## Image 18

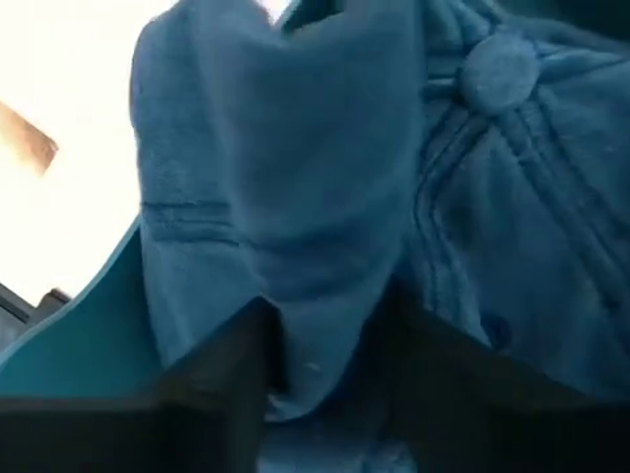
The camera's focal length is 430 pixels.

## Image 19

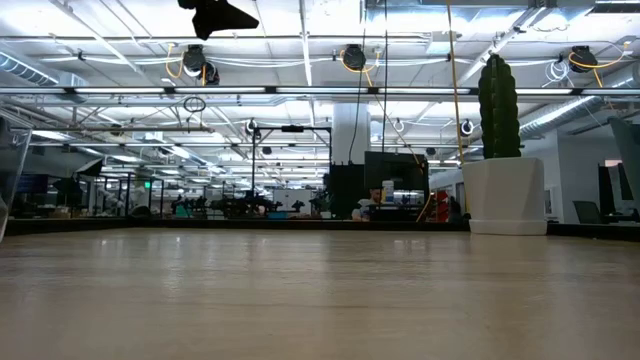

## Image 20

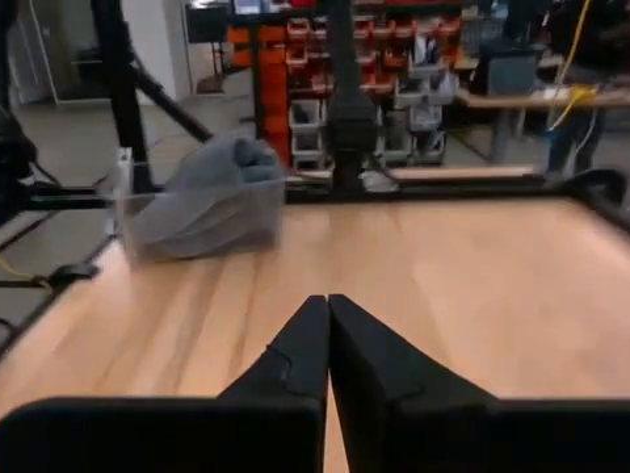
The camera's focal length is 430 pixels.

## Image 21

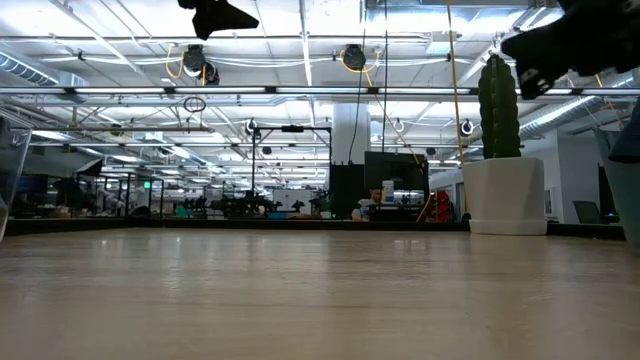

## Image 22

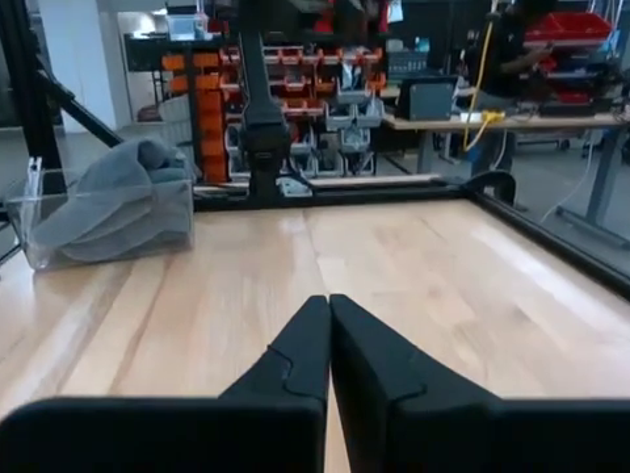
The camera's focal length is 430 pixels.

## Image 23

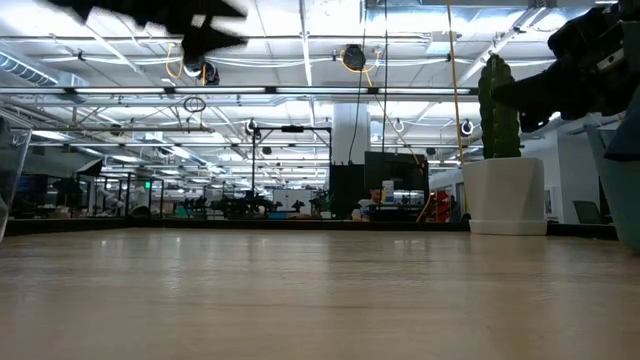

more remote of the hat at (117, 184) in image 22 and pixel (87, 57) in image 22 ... pixel (87, 57) in image 22
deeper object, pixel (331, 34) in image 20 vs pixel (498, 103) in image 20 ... pixel (498, 103) in image 20
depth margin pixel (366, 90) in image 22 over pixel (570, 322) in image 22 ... 67.9 inches
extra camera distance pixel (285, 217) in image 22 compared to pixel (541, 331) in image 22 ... 12.0 inches
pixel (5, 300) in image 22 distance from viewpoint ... 17.6 inches
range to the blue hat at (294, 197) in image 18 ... 3.8 inches
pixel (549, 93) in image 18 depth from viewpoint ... 4.5 inches
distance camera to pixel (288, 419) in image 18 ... 4.1 inches
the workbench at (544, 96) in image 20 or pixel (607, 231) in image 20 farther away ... the workbench at (544, 96) in image 20
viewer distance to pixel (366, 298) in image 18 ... 3.9 inches
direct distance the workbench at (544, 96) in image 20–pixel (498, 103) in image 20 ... 8.9 inches
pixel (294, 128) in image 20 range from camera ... 85.1 inches
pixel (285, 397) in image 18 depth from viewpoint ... 4.0 inches
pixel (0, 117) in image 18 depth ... 8.4 inches
